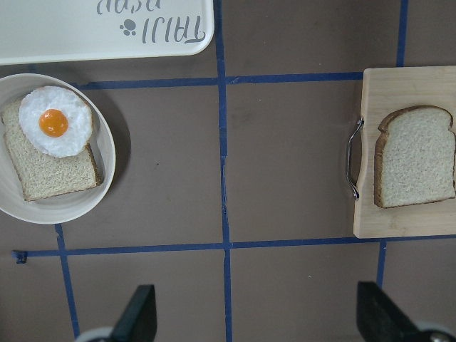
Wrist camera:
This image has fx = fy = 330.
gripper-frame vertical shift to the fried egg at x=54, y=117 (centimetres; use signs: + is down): -9.8
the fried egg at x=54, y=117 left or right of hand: left
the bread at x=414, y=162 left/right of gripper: right
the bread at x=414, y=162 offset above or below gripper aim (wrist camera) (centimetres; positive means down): -4.1
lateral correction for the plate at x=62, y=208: left
